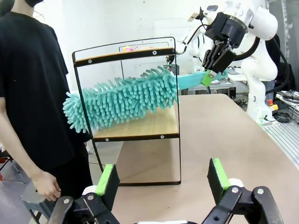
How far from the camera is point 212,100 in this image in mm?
995

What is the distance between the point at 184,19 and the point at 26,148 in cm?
359.3

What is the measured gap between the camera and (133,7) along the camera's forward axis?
9.942 feet

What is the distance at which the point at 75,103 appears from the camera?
37.8cm

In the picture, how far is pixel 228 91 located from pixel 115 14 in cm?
273.5

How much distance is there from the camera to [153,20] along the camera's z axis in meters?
3.158

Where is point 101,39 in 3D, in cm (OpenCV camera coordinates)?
(-89.8, -138.9, 281.9)

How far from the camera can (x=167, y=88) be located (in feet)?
1.191

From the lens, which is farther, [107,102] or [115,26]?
[115,26]

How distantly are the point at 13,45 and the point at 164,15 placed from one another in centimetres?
341.0

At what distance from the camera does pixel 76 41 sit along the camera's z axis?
1931 mm

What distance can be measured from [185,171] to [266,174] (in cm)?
25.0

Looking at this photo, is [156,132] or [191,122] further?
[191,122]

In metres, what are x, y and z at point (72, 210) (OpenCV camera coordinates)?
(-0.047, 0.059, 0.084)

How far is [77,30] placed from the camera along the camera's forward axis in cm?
191.8

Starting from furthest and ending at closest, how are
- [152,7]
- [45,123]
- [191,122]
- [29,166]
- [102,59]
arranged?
[152,7] → [191,122] → [45,123] → [29,166] → [102,59]

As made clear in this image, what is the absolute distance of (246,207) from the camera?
0.079 metres
